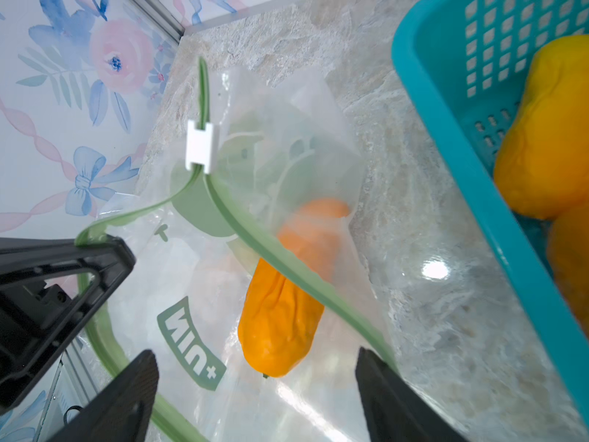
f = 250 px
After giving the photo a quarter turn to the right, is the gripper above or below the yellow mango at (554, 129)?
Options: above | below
above
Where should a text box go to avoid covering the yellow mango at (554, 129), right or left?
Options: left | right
left
